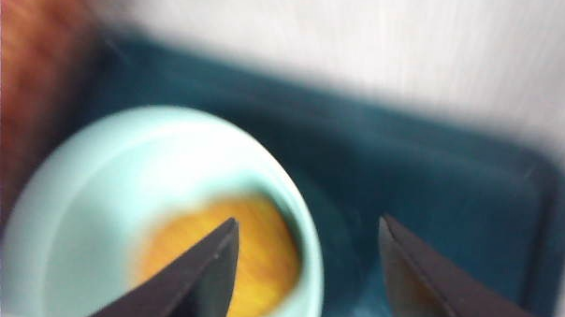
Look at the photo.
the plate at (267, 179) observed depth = 7.8 inches
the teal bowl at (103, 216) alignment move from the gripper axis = left by 3.7 inches; down by 1.4 inches
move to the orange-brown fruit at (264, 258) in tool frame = left by 0.8 inches; down by 1.9 inches; forward by 1.9 inches
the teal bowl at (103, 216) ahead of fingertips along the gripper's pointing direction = 2.5 inches
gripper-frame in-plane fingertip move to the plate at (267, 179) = left by 0.8 inches; down by 0.8 inches
